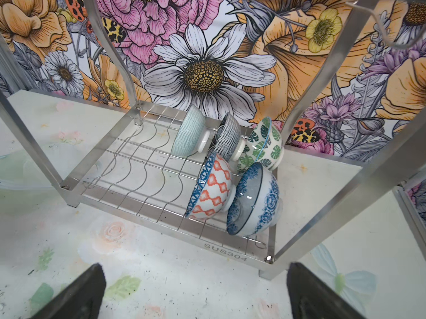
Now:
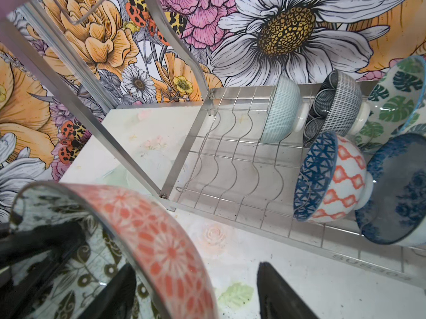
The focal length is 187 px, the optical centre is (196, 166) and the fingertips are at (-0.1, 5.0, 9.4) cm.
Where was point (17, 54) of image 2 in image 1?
out of view
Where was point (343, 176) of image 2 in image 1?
[214, 181]
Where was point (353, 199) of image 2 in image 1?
[219, 199]
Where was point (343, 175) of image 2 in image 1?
[214, 181]
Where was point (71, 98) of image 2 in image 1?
out of view
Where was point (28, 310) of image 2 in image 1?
out of view
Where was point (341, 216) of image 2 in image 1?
[212, 213]
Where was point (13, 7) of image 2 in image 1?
out of view
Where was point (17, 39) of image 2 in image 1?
out of view
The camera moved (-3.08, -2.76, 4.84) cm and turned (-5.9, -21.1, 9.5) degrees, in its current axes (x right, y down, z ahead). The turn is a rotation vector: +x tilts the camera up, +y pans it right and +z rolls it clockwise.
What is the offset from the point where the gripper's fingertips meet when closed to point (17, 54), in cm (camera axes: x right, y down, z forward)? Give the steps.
In image 1: out of view, so can't triangulate
Depth ≈ 16.0 cm
Right of the camera ≈ -15.3 cm
Down from the camera ≈ -9.0 cm
Offset = (right, down, depth) - fingertips = (-15.3, -9.0, 16.0) - (-0.1, 5.0, 9.4) = (-15.2, -14.0, 6.6) cm
If I closed now, would that point be between the fingertips? no
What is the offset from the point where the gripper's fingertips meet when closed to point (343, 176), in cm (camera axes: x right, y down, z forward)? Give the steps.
In image 1: (214, 181)
Lens distortion: small
Corrected for the turn = (214, 181) rotated by (5.9, 21.1, -9.5) degrees = (290, 152)
Parallax in x = 290 - 343 = -53 px
Pixels from centre = 290 - 196 = 94 px
Depth = (focal length × move right - pixels from centre × move ahead) / parallax = (187 × (-3.08) - 94 × 4.84) / (-53) = (-575.96 - 454.96) / (-53) = -1030.92 / (-53) = 19.5 cm
Right of the camera = (x - centre x) × depth / focal length = (343 - 196) × 19.5 / 187 = 15.3 cm
Down from the camera = (y - centre y) × depth / focal length = (176 - 166) × 19.5 / 187 = 1.0 cm
Offset = (right, down, depth) - fingertips = (15.3, 1.0, 19.5) - (-0.1, 5.0, 9.4) = (15.4, -4.0, 10.1) cm
If I closed now, would that point be between the fingertips? no
